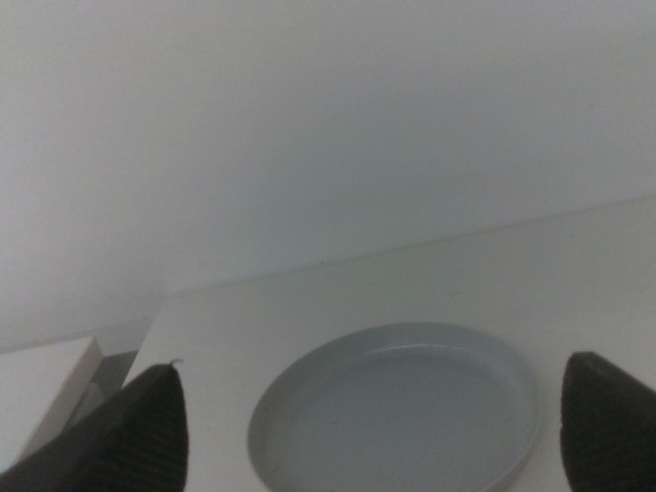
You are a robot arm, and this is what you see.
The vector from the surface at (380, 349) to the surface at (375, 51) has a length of 0.277 metres.
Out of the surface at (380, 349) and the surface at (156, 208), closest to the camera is the surface at (380, 349).
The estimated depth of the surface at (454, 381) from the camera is 0.427 metres.
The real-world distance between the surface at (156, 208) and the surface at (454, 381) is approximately 0.355 metres.
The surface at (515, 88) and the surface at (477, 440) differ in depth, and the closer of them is the surface at (477, 440).
